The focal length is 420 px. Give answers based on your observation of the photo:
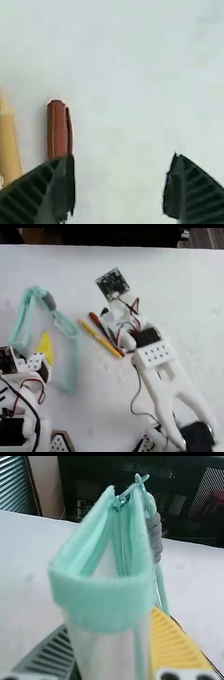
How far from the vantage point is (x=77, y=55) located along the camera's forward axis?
0.910ft

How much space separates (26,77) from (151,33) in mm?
94

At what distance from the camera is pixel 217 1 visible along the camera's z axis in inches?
12.48

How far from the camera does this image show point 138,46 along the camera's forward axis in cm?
28.9

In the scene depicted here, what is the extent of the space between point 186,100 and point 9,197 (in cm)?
19.0

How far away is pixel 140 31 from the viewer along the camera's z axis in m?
0.294

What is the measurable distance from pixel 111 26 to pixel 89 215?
0.131 m

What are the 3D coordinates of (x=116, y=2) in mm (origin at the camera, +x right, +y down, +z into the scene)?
(3, -80, 301)

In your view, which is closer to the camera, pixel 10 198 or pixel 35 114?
pixel 10 198

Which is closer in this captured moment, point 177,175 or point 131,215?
point 177,175

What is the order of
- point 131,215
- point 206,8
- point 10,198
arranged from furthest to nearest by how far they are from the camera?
point 206,8 > point 131,215 > point 10,198

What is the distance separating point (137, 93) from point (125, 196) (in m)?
0.068

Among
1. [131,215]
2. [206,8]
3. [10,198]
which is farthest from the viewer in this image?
[206,8]

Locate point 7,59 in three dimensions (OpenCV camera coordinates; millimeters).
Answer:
(-67, -34, 267)

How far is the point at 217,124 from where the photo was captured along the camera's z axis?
27.6cm

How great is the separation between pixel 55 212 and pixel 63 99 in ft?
0.488

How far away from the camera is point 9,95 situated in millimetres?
259

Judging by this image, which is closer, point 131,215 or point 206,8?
point 131,215

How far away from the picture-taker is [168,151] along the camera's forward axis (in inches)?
10.35

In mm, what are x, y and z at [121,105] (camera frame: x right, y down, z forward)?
(6, -5, 269)

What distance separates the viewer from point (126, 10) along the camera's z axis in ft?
0.981

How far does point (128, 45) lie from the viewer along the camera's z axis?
28.8 centimetres

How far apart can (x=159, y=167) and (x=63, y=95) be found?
7.5cm
